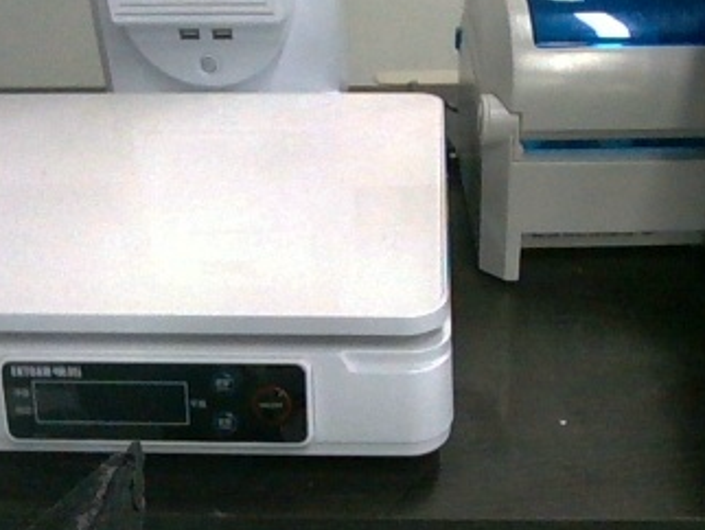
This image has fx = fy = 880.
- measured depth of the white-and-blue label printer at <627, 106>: 50.1 cm
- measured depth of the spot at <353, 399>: 38.5 cm
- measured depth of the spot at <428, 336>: 38.6 cm
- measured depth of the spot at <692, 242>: 57.4 cm
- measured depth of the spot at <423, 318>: 37.3 cm
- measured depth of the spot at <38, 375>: 38.9 cm
